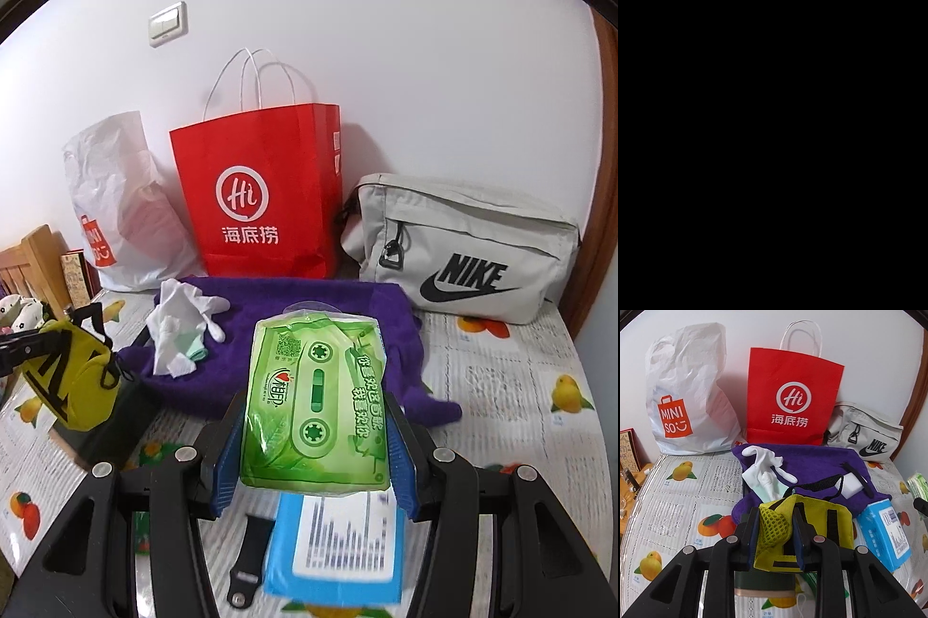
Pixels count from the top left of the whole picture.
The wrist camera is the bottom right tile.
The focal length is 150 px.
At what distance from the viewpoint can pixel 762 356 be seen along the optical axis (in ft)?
0.854

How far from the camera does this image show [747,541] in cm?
7.1

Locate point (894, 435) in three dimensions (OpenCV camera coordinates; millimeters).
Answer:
(460, -120, 410)

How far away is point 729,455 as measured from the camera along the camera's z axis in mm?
377

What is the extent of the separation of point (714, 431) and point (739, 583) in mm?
304

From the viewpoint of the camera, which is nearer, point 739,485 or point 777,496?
point 777,496

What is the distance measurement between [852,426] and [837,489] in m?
0.216

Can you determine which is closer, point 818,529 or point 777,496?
point 818,529

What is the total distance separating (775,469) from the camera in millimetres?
337

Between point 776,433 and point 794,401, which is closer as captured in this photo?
point 794,401

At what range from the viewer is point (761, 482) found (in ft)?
0.923

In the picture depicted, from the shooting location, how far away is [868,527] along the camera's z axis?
23.7cm

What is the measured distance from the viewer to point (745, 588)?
12.4 centimetres

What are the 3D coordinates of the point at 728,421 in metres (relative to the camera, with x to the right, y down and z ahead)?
(-0.114, -0.107, 0.341)

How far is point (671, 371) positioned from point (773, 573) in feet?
1.235

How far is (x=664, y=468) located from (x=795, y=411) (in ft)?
1.248

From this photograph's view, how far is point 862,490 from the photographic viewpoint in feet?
1.094
